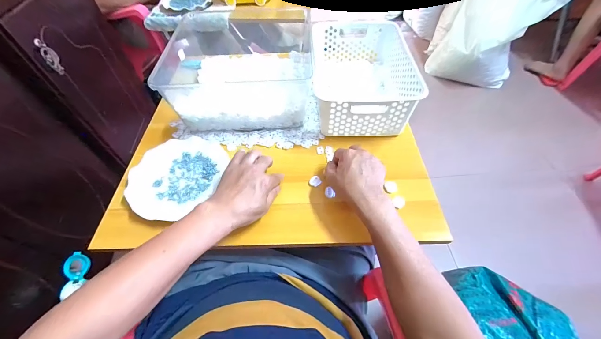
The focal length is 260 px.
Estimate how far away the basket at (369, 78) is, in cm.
59.4
